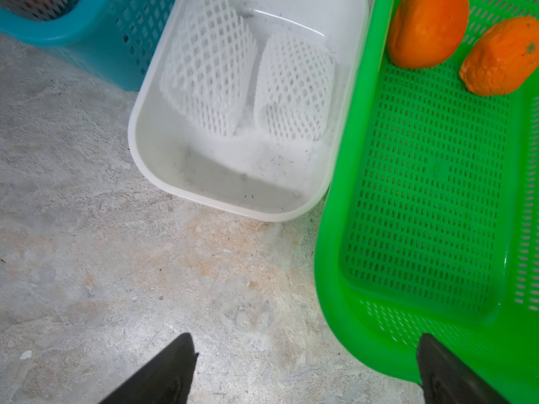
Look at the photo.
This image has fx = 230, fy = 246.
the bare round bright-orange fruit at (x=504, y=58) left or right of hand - right
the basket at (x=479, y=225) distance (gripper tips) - 27.2 cm
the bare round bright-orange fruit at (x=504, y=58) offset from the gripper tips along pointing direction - 21.8 cm
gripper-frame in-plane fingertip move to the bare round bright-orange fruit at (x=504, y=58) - 20.7 cm to the right, 11.8 cm up
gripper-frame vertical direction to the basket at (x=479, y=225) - down
